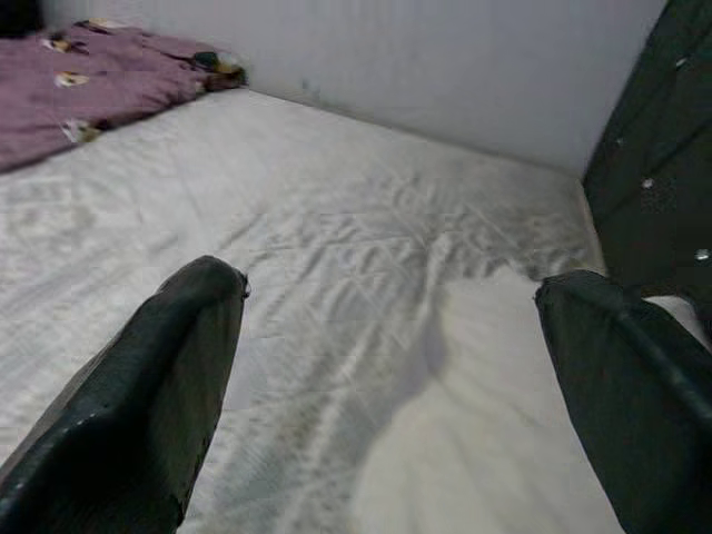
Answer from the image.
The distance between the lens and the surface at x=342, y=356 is 59.2 cm.
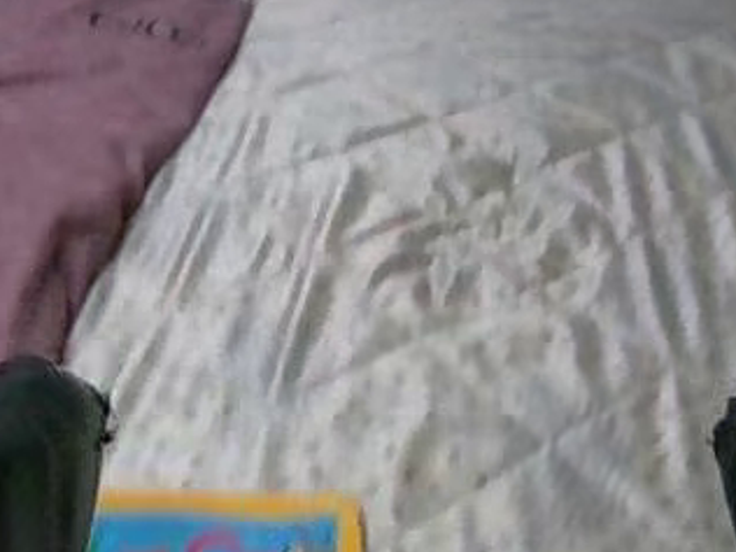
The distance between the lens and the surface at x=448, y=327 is 52.3 cm.
